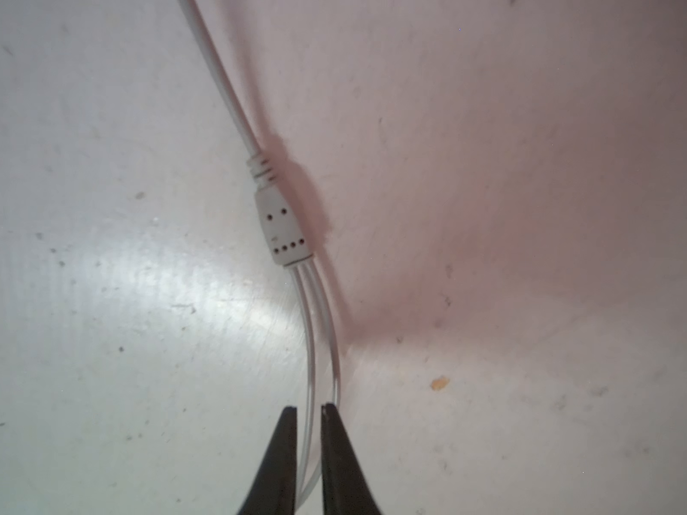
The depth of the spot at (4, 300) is 100 mm.
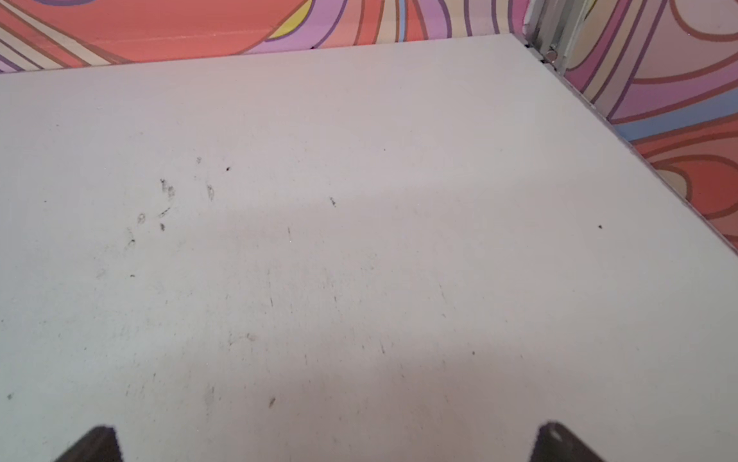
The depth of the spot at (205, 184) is 255 mm.
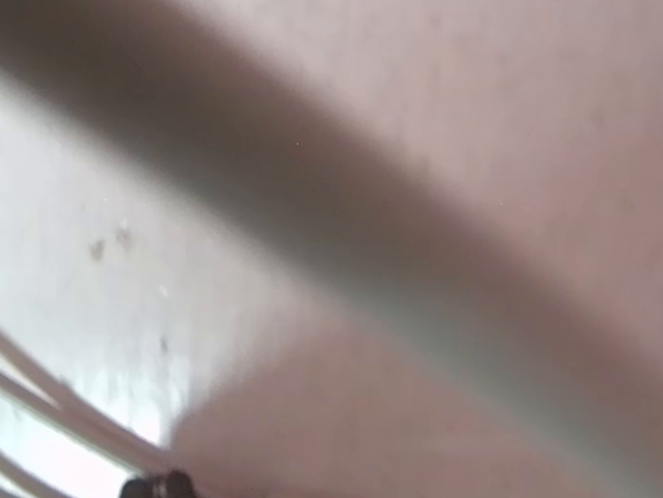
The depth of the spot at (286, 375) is 94 mm.
